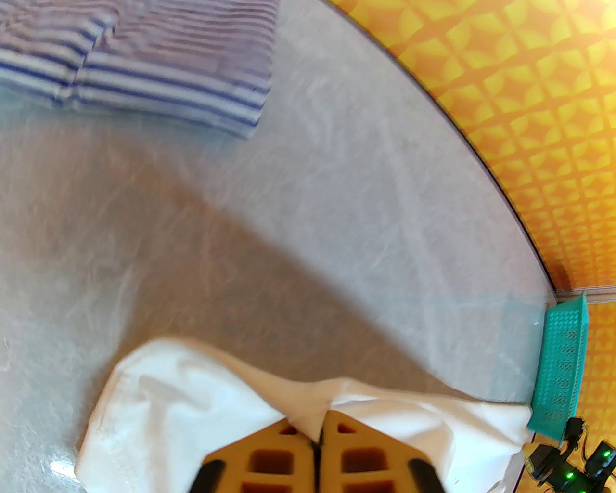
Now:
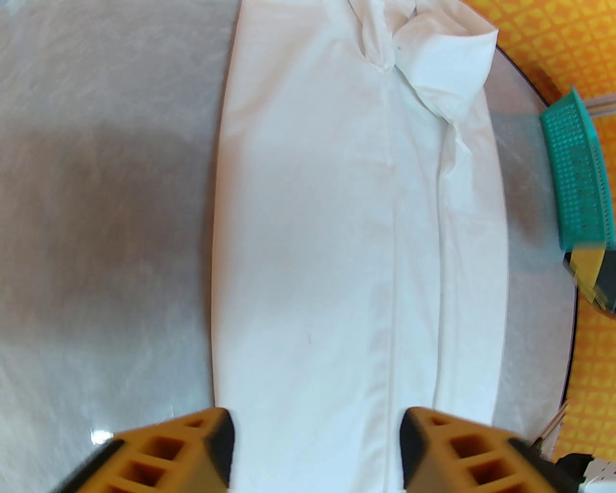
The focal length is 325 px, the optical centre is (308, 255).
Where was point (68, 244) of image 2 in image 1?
out of view
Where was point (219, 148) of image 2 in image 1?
hidden
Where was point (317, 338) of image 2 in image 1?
out of view
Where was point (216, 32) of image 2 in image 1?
[375, 320]
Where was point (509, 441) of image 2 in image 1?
on the gripper
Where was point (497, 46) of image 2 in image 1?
[535, 249]
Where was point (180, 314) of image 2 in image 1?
out of view
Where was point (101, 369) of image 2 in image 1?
out of view
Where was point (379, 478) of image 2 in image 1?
out of view
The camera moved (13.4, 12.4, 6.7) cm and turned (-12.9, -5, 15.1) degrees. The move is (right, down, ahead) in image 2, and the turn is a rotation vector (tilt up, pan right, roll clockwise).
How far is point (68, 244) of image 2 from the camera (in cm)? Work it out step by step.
Same point in image 1: out of view, so can't triangulate
Estimated depth ≈ 12.4 cm
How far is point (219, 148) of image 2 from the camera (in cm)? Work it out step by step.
Same point in image 1: hidden, so can't triangulate
Estimated depth ≈ 16.5 cm
